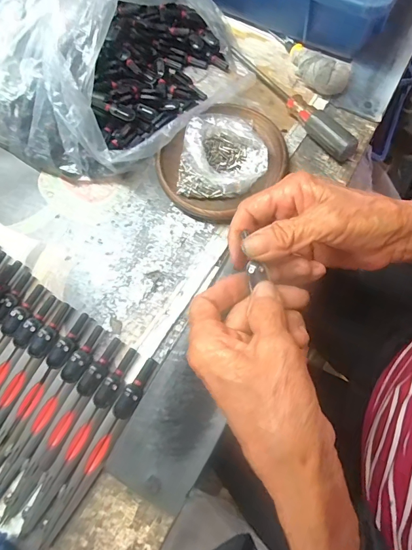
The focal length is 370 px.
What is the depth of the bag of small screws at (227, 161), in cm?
32.8
